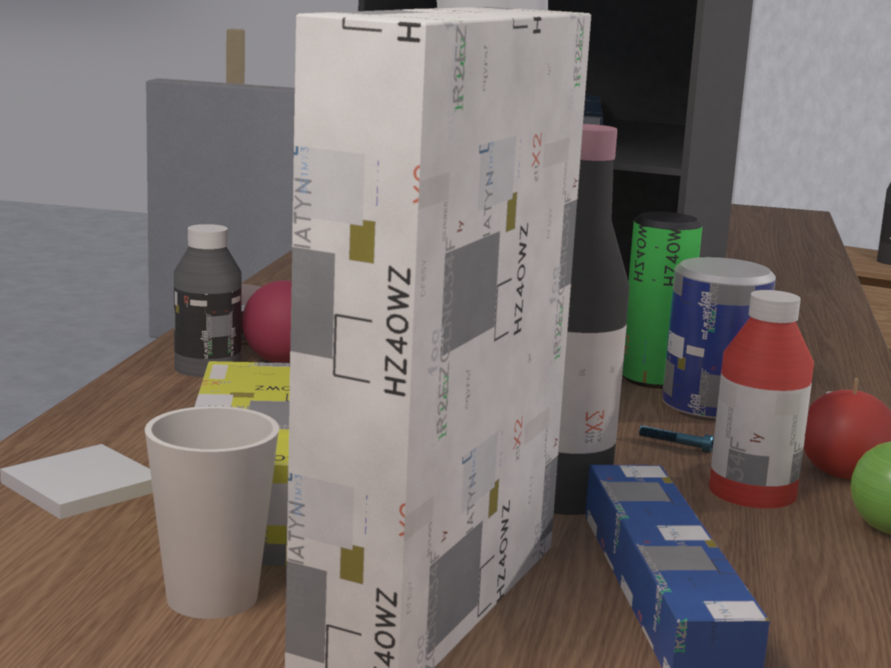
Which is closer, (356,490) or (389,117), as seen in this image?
(389,117)

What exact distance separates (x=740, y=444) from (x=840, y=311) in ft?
1.82

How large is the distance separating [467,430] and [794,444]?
296 millimetres

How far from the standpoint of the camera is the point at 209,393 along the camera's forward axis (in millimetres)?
821

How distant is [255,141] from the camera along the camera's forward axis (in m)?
3.80

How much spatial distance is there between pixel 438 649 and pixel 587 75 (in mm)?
865

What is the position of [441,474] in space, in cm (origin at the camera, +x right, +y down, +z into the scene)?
(-0.2, 6.3, 60.7)

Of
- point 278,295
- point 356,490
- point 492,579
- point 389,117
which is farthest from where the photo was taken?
point 278,295

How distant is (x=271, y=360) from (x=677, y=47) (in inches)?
21.76

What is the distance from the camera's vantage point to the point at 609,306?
789 mm

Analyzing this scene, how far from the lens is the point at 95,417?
945 mm

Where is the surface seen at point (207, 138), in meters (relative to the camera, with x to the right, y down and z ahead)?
(-0.674, -0.554, 3.821)

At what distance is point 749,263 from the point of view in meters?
1.02

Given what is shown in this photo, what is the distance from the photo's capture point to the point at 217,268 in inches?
40.43

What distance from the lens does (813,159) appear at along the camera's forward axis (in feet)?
18.29

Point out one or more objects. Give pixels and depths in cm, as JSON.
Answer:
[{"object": "bottle", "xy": [206, 302], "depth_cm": 102.7}, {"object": "cup", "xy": [211, 505], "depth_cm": 64.9}]

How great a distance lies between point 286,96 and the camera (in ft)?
12.28

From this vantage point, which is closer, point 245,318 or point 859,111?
point 245,318
